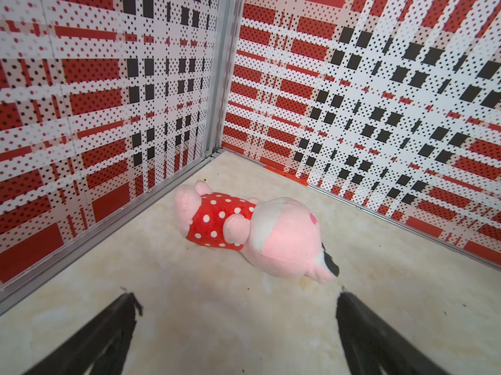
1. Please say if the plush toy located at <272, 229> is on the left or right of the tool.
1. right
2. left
1
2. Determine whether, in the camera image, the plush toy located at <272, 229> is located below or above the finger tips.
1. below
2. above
2
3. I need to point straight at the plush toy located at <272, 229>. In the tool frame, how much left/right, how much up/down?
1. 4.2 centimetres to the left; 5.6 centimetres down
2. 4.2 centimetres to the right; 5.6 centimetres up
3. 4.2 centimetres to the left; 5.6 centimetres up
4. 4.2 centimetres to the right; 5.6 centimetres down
4
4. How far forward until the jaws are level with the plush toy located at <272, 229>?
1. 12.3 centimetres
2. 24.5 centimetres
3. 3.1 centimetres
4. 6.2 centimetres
1
